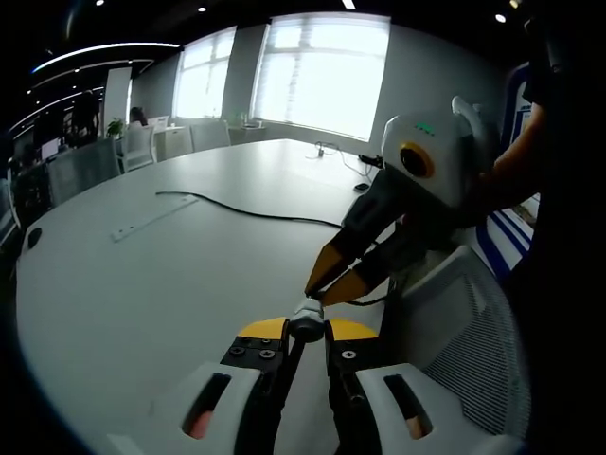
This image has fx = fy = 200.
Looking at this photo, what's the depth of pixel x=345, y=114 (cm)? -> 211.9
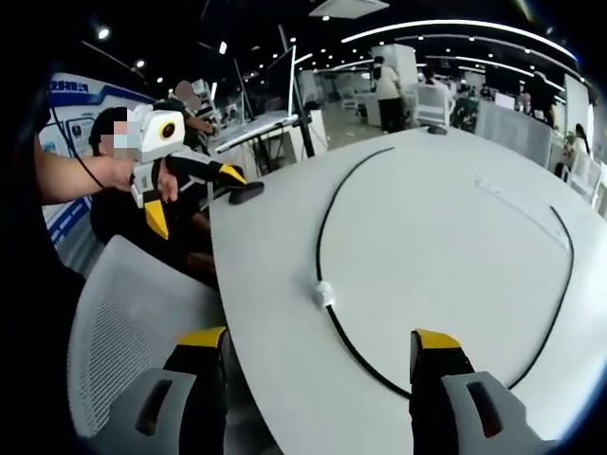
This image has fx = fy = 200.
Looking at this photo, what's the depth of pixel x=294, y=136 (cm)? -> 182.8
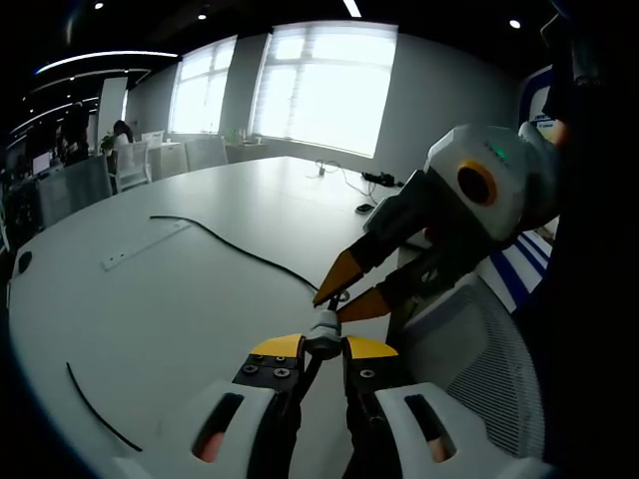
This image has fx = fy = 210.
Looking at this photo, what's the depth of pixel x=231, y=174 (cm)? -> 109.4
